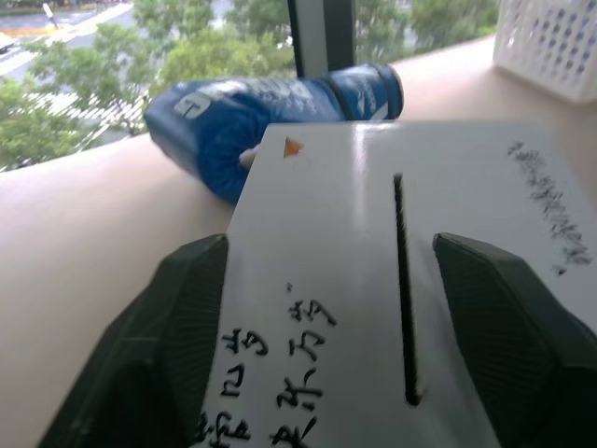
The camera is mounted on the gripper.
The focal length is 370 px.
Q: How far does the camera sit from the point at (451, 304)?
A: 90 mm
Q: Estimate the distance that separates the point at (497, 232) and the point at (39, 214).
A: 330 mm
Q: Can you tell if the point at (532, 142) is closer to the camera than the point at (39, 214)? Answer yes or no.
A: yes
Q: I need to know if the point at (15, 189) is closer than 180 mm to the camera. Answer yes or no.
A: no
Q: Which one is more distant from the lens: the point at (266, 237) or the point at (549, 330)?
A: the point at (266, 237)
Q: Roughly how far is the point at (451, 304) from the point at (266, 237) in the actual scene?
A: 58 mm
Q: Camera-to-point at (497, 232) range?
A: 111 mm
Q: dist the point at (15, 189) to the point at (549, 330)?
A: 411 mm
